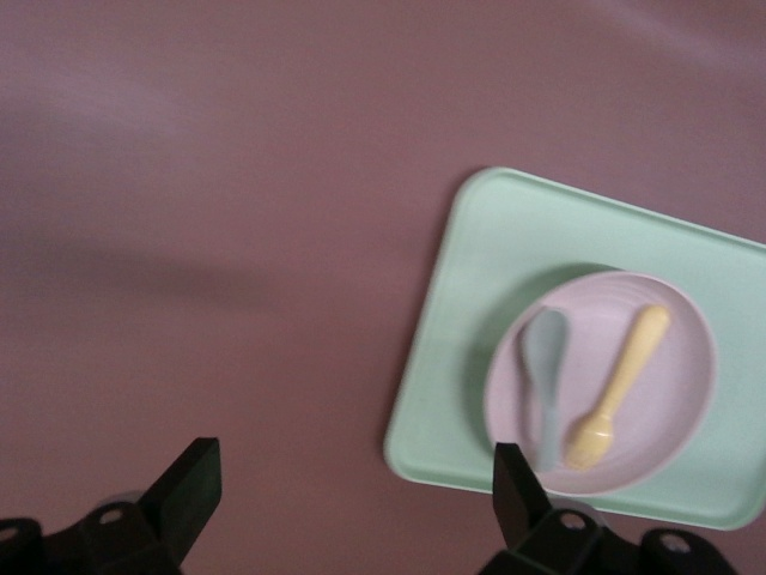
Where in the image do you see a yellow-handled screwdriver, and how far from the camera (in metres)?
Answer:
Not in view
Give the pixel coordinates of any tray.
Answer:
(x=479, y=312)
